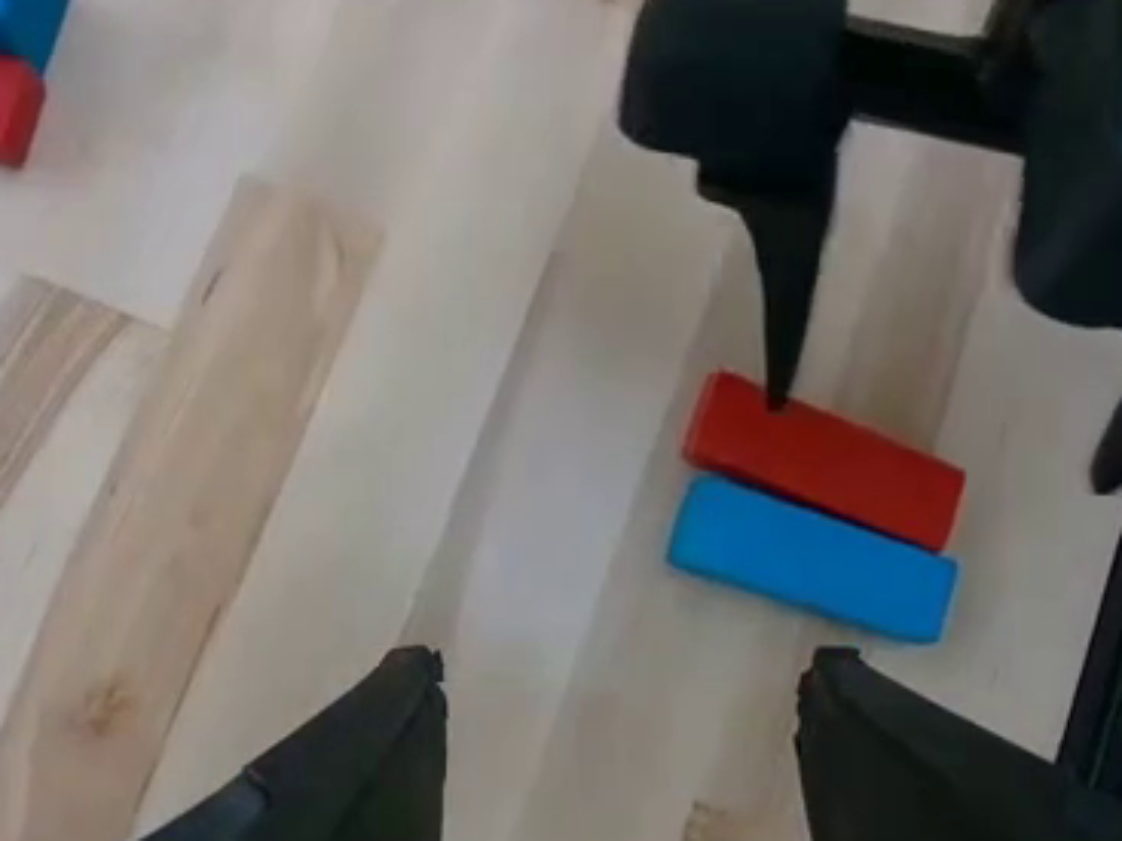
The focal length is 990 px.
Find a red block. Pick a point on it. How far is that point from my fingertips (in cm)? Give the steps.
Where the fingertips would meet: at (626, 690), depth ~ 11.0 cm
Red block: at (826, 460), depth ~ 27.0 cm
Ahead = object depth - fingertip depth = 27.0 - 11.0 = 16.0 cm
Right of the fingertips ~ 7.0 cm
Down from the fingertips ~ -3.5 cm
Straight-line distance = sqrt(ahead**2 + right**2 + down**2) = sqrt(16.0**2 + 7.0**2 + (-3.5)**2) = 17.8 cm
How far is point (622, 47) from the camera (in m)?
0.29
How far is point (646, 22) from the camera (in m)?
0.18
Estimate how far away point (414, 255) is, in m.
0.28
